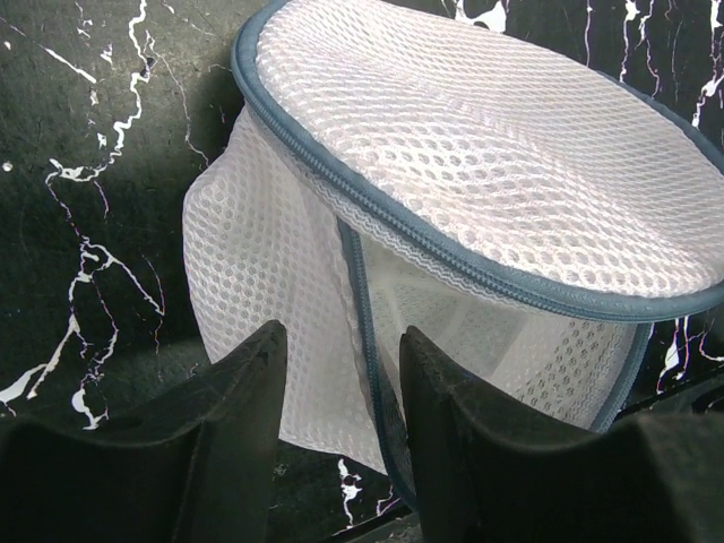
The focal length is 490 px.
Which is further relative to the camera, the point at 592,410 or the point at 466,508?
the point at 592,410

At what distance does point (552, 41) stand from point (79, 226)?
8.98 inches

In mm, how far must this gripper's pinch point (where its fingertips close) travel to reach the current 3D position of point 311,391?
29

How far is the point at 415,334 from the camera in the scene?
133mm

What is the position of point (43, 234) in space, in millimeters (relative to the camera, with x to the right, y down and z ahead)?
(-115, -13, 172)

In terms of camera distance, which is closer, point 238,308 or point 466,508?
point 466,508

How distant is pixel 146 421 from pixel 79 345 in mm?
135

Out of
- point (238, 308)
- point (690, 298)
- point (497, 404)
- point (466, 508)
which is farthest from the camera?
point (238, 308)

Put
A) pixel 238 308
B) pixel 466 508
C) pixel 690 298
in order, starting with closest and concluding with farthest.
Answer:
pixel 466 508
pixel 690 298
pixel 238 308

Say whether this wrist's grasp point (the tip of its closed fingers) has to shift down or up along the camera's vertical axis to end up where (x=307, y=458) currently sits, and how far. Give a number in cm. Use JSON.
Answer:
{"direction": "down", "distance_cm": 7.3}

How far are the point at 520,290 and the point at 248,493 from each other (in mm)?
65

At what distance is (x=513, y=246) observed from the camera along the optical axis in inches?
3.91

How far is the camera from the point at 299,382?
164 millimetres

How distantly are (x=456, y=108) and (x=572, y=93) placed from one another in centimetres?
7.7

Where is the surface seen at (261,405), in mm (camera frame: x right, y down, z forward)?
(-22, 29, 105)

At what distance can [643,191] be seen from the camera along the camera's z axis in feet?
0.47

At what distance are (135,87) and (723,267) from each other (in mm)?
188

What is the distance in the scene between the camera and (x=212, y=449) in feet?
0.22

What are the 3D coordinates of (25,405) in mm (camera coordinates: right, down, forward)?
(-129, 51, 182)

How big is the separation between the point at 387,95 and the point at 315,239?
0.150 ft

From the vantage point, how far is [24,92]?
0.16 m

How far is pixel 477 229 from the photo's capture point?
9.9 centimetres

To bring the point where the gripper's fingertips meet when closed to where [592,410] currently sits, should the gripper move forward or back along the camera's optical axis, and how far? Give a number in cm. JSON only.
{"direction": "forward", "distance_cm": 2.1}

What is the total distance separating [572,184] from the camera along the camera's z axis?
4.43 inches

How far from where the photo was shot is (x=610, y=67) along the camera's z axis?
10.18 inches

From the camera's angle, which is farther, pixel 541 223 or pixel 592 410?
pixel 592 410

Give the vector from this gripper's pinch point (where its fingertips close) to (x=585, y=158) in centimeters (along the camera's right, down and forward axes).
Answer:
(7.4, -5.3, 0.1)
